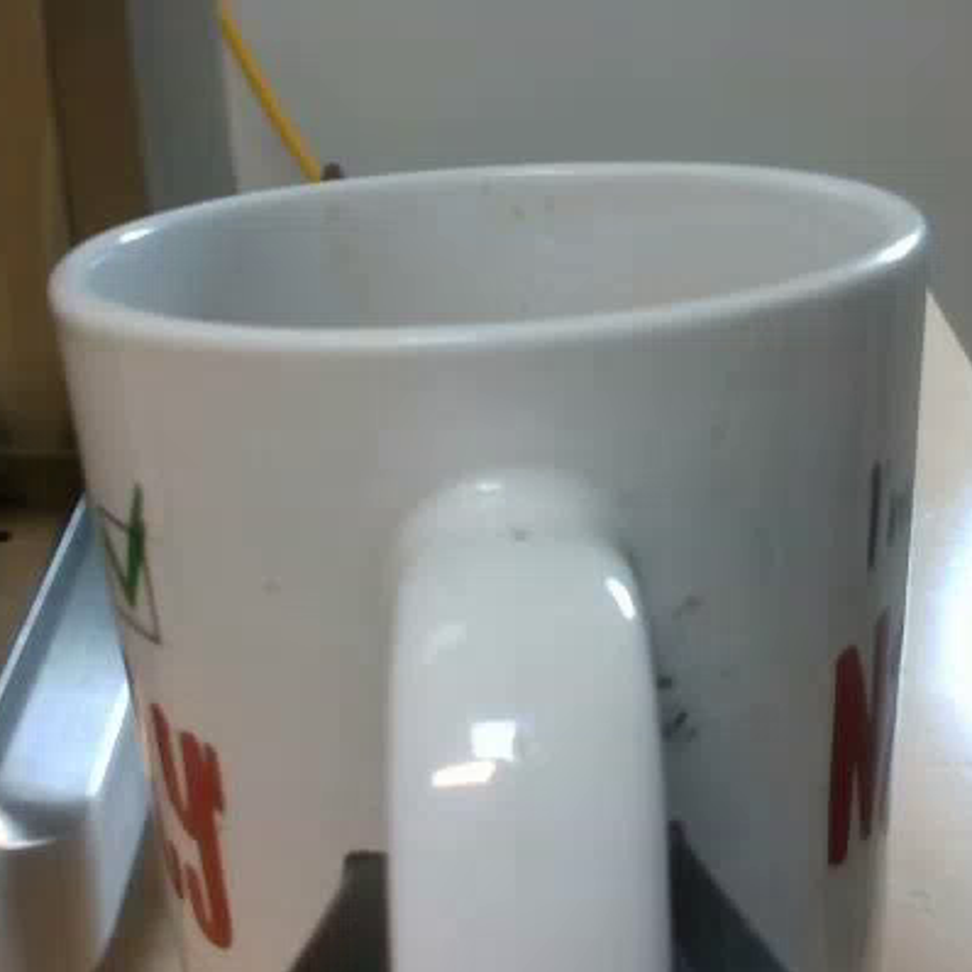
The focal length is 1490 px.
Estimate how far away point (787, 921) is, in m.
0.152
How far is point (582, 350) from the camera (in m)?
0.114
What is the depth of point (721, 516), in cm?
12.5
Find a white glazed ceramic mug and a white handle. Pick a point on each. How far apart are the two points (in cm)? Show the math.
White glazed ceramic mug: pixel (501, 477), depth ≈ 11.6 cm
White handle: pixel (528, 807), depth ≈ 8.9 cm
Gap across the image ≈ 2.2 cm
Depth gap = 11.6 - 8.9 = 2.7 cm
Straight-line distance = sqrt(gap across the image^2 + depth gap^2) = sqrt(2.2^2 + 2.7^2) = 3.5 cm
